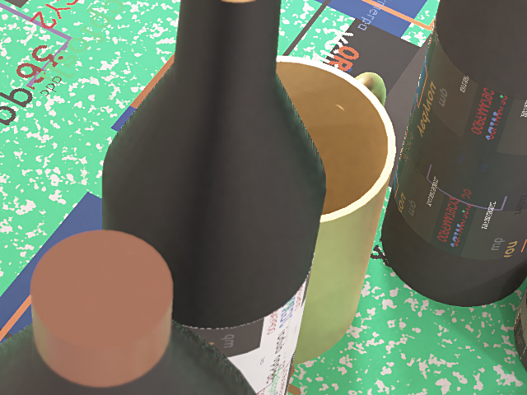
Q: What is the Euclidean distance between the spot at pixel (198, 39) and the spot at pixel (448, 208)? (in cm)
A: 24.5 cm
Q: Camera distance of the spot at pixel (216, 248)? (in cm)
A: 45.3 cm
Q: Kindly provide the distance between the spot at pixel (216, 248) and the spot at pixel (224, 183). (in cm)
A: 2.4 cm
